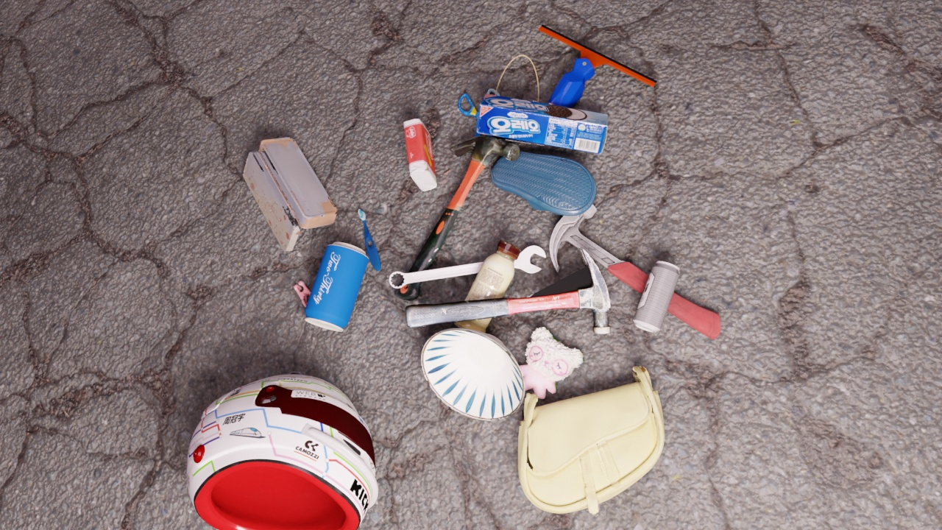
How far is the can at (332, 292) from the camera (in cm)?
119.7
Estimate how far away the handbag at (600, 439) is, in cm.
100.6
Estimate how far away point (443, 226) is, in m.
1.191
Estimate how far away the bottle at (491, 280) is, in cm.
112.9
